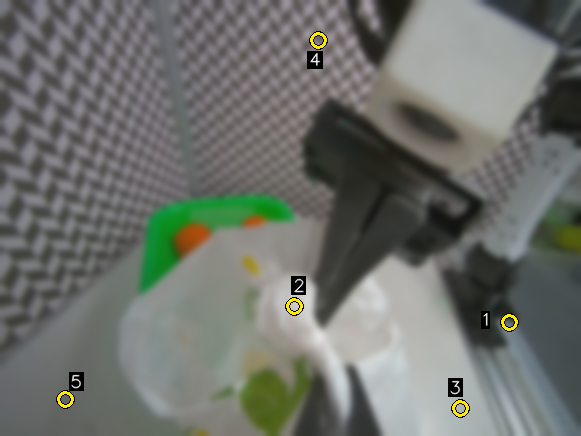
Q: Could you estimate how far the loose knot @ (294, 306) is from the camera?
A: Depth: 4 inches.
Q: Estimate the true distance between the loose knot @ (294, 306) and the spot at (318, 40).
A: The distance is about 24 inches.
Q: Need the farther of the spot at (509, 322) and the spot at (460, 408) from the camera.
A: The spot at (509, 322) lies farther out.
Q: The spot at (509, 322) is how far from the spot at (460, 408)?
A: Estimated: 9 inches.
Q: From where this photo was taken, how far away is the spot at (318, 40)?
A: 22 inches or so.
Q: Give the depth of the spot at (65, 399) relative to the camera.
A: 13 inches.
